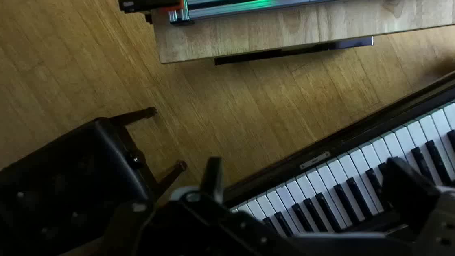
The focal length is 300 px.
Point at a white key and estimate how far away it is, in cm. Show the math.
Pixel: (327, 178)
Endpoints: (320, 164), (351, 225)
Apparent size = sqrt((351 - 320)^2 + (225 - 164)^2) = 68 px
Physical size ≈ 14.7 cm
Depth = focal length * physical size / apparent size = 300 * 14.7 / 68 = 64.9 cm
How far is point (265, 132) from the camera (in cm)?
136.8
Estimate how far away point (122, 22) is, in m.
1.341
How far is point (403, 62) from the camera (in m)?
1.240
